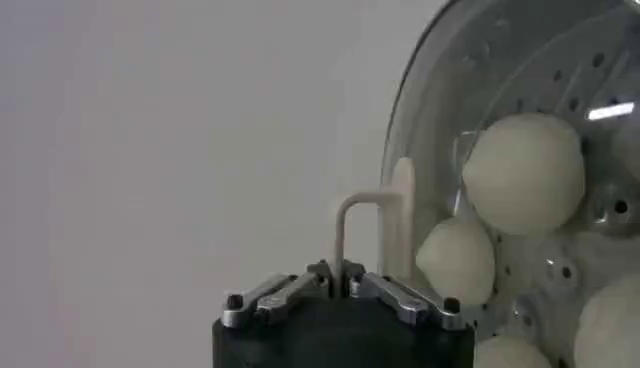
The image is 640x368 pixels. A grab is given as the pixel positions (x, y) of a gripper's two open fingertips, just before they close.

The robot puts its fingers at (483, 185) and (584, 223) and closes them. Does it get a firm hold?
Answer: Yes

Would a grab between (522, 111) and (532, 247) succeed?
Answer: Yes

